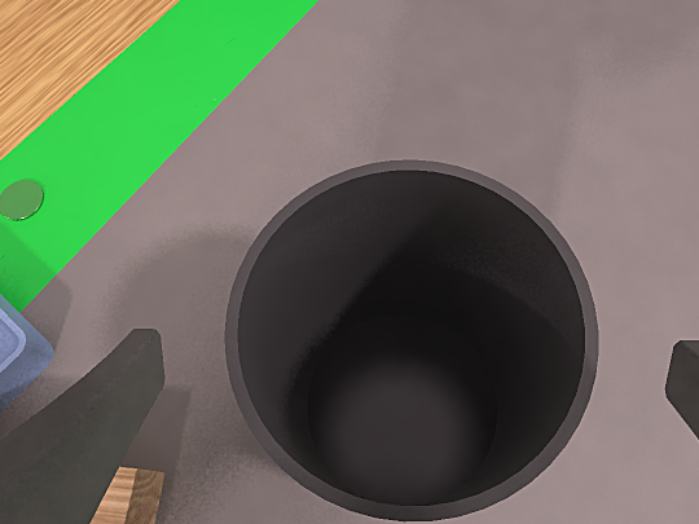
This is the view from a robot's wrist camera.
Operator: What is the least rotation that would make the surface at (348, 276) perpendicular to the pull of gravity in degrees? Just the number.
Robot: 90
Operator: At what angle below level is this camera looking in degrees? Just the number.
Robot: 68
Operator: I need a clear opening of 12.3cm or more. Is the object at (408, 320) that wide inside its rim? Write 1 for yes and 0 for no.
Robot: 0
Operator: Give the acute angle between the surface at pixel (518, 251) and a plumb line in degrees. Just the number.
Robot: 0
